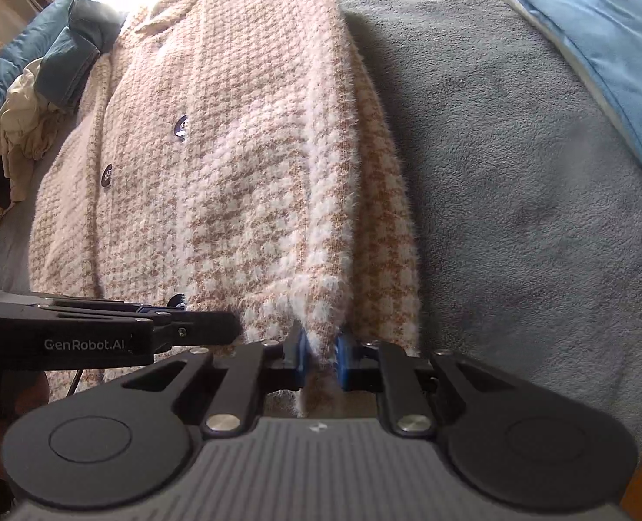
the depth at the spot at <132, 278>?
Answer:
~9.6 inches.
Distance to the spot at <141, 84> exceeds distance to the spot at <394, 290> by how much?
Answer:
~6.9 inches.
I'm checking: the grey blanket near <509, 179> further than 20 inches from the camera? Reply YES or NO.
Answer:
NO.
